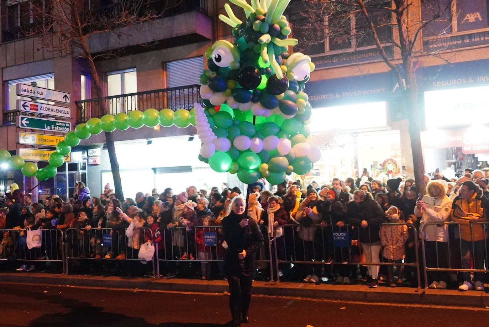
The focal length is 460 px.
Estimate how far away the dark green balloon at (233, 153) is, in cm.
619.5
